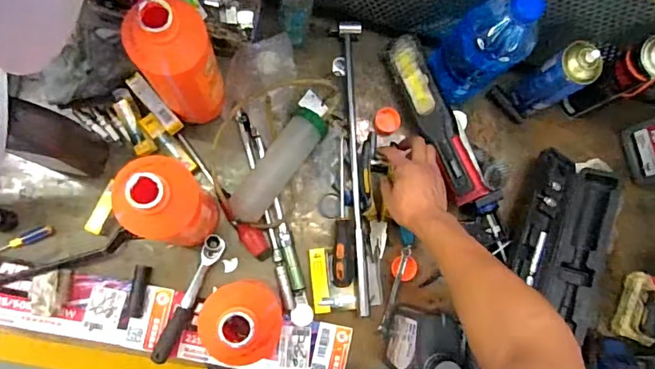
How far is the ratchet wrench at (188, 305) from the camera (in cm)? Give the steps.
Opposite edges: (219, 236), (157, 364)
True size across the view ≈ 21.6 cm
Size in the image = √((219 − 157)² + (364 − 236)²) = 142 px
Focal length ≈ 470 px
Depth = focal length × true size / size in the image = 470 × 21.6 / 142 = 71.5 cm
